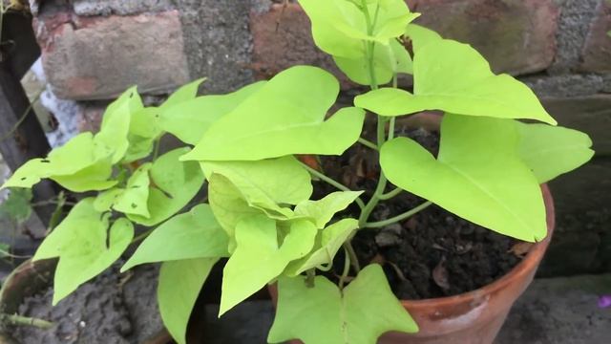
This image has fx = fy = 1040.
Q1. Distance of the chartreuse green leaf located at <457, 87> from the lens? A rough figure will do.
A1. I'd say 86 cm.

